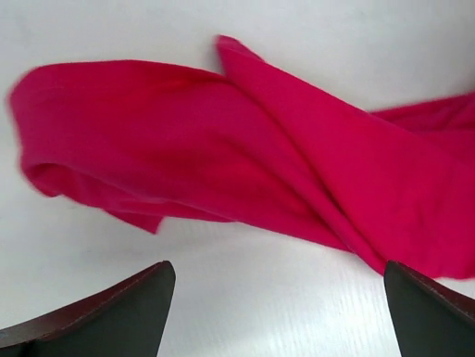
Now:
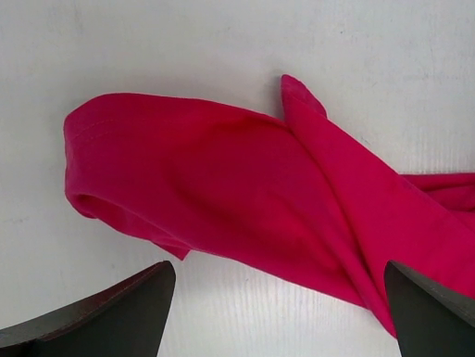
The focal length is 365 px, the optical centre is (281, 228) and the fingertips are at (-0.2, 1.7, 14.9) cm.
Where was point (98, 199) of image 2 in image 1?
[52, 166]
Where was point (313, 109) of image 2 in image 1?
[250, 56]
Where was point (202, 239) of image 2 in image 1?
[160, 191]
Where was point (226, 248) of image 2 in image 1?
[186, 198]
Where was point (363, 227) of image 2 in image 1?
[323, 162]
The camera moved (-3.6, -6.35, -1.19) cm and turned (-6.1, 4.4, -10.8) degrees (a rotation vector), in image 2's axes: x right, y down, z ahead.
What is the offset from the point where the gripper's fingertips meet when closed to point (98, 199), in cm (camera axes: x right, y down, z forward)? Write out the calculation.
In image 1: (52, 166)
Lens distortion: small
With the camera's turn undone = (52, 166) rotated by (6.1, -4.4, 10.8) degrees = (24, 72)
Parallax in y = 72 − 199 = -127 px
Pixels from centre = 72 − 228 = -156 px
Depth = (focal length × move down − pixels from centre × move ahead) / parallax = (365 × (-6.35) − (-156) × (-1.19)) / (-127) = (-2317.75 − 185.64) / (-127) = -2503.39 / (-127) = 19.7 cm
Right of the camera = (x − centre x) × depth / focal length = (98 − 281) × 19.7 / 365 = -9.9 cm
Down from the camera = (y − centre y) × depth / focal length = (199 − 228) × 19.7 / 365 = -1.6 cm
From the fingertips = (right, down, depth) − fingertips = (-9.9, -1.6, 19.7) − (-0.2, 1.7, 14.9) = (-9.7, -3.3, 4.8) cm
Between the fingers? no
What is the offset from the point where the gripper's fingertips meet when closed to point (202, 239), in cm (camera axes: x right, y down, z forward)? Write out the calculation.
In image 1: (160, 191)
Lens distortion: small
With the camera's turn undone = (160, 191) rotated by (6.1, -4.4, 10.8) degrees = (139, 124)
Parallax in y = 124 − 239 = -115 px
Pixels from centre = 124 − 228 = -104 px
Depth = (focal length × move down − pixels from centre × move ahead) / parallax = (365 × (-6.35) − (-104) × (-1.19)) / (-115) = (-2317.75 − 123.76) / (-115) = -2441.51 / (-115) = 21.2 cm
Right of the camera = (x − centre x) × depth / focal length = (202 − 281) × 21.2 / 365 = -4.6 cm
Down from the camera = (y − centre y) × depth / focal length = (239 − 228) × 21.2 / 365 = 0.6 cm
From the fingertips = (right, down, depth) − fingertips = (-4.6, 0.6, 21.2) − (-0.2, 1.7, 14.9) = (-4.4, -1.1, 6.3) cm
Between the fingers? no
